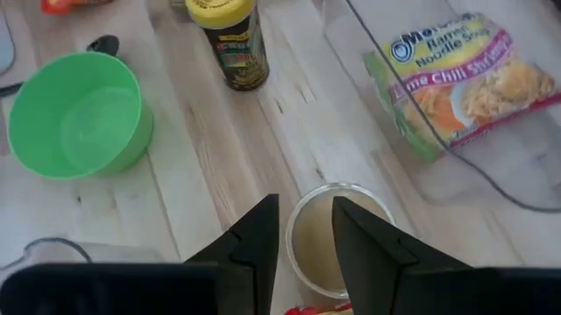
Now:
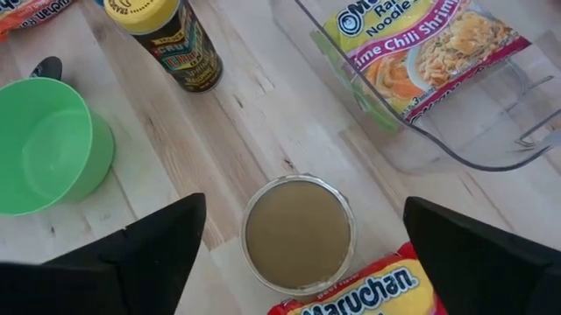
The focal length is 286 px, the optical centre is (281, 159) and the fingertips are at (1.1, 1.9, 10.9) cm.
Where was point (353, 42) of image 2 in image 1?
[402, 69]
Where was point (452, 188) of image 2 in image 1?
[474, 222]
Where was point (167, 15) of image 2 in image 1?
[241, 16]
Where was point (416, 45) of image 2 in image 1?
[463, 82]
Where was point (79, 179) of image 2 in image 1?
[119, 155]
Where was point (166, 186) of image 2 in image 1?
[197, 176]
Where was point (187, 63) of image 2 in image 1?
[242, 62]
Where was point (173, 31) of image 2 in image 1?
[240, 30]
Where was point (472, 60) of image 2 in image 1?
[515, 105]
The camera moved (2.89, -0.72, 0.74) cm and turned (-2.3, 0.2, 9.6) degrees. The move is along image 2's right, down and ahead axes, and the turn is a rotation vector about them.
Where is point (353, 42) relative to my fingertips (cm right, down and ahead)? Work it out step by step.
Match in image 1: (402, 69)
Lens distortion: small
Without the rotation = (402, 69) rotated by (2.3, -0.2, -9.6) degrees = (385, 37)
Disparity in x = 385 - 353 = 32 px
Pixels from centre = 385 - 281 = 104 px
Depth = (focal length × move right - pixels from centre × move ahead) / disparity = (286 × 2.89 - 104 × 0.74) / 32 = (826.54 - 76.96) / 32 = 749.58 / 32 = 23.4 cm
Right of the camera = (x - centre x) × depth / focal length = (353 - 281) × 23.4 / 286 = 5.9 cm
Down from the camera = (y - centre y) × depth / focal length = (42 - 159) × 23.4 / 286 = -9.6 cm
Offset = (right, down, depth) - fingertips = (5.9, -9.6, 23.4) - (1.1, 1.9, 10.9) = (4.8, -11.5, 12.5) cm
Would the fingertips close on that exact spot? no
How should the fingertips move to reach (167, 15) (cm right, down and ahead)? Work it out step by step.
Match in image 1: (241, 16)
Lens distortion: small
Without the rotation = (241, 16) rotated by (2.3, -0.2, -9.6) degrees = (214, 10)
Disparity in x = 214 - 167 = 47 px
Pixels from centre = 214 - 281 = -67 px
Depth = (focal length × move right - pixels from centre × move ahead) / disparity = (286 × 2.89 - (-67) × 0.74) / 47 = (826.54 - (-49.58)) / 47 = 876.12 / 47 = 18.6 cm
Right of the camera = (x - centre x) × depth / focal length = (167 - 281) × 18.6 / 286 = -7.4 cm
Down from the camera = (y - centre y) × depth / focal length = (15 - 159) × 18.6 / 286 = -9.4 cm
Offset = (right, down, depth) - fingertips = (-7.4, -9.4, 18.6) - (1.1, 1.9, 10.9) = (-8.5, -11.3, 7.7) cm
Would the fingertips close on that exact spot? no
